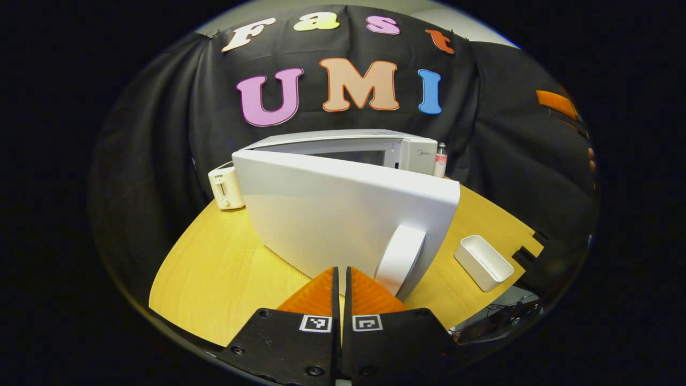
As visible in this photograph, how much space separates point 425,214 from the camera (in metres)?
0.11

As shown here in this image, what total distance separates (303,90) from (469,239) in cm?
80.2

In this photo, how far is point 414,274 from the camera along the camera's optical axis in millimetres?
136

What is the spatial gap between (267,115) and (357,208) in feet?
2.29

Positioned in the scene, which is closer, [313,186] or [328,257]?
[313,186]

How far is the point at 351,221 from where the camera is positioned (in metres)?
0.15

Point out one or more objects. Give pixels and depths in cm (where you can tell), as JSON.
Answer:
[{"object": "table", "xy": [224, 267], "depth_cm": 27.7}, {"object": "toaster", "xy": [224, 185], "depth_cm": 45.9}, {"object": "tray", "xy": [483, 261]}, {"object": "microwave", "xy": [343, 147], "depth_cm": 29.5}, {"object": "rounded plastic handle", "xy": [399, 257], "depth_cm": 10.9}]

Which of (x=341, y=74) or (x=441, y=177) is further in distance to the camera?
(x=441, y=177)

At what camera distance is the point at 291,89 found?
0.56 metres

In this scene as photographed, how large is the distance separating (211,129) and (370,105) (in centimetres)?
72.6

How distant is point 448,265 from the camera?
0.28m

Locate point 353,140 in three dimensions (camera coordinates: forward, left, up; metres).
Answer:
(0.290, -0.020, 0.115)

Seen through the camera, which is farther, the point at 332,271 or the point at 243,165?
the point at 243,165

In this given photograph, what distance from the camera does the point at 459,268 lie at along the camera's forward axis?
0.27 m

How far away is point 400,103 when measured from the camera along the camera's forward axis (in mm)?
627

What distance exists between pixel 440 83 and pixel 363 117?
18.98 inches

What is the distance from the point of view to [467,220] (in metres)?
0.41

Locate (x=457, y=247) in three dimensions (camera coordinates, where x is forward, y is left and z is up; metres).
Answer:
(0.293, -0.247, -0.123)
